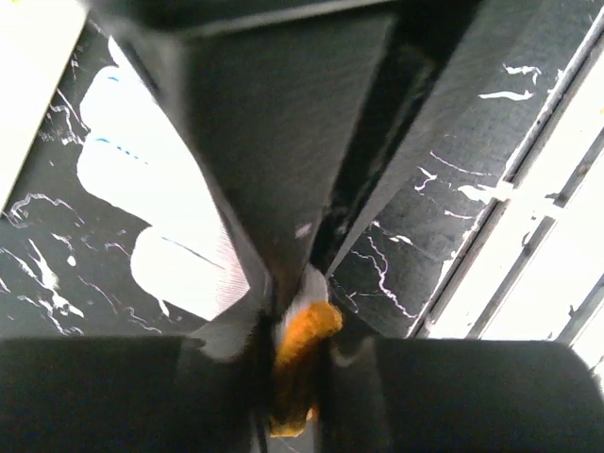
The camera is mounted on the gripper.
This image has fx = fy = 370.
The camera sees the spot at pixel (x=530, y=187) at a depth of 150 millimetres.
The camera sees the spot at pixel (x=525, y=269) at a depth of 154 millimetres.
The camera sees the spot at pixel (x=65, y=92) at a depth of 227 millimetres.
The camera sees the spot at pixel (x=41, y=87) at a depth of 216 millimetres.
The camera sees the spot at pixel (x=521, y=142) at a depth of 150 millimetres.
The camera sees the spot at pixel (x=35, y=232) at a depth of 246 millimetres.
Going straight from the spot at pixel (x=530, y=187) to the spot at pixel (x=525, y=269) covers 34 millimetres.
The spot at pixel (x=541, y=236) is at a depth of 151 millimetres.
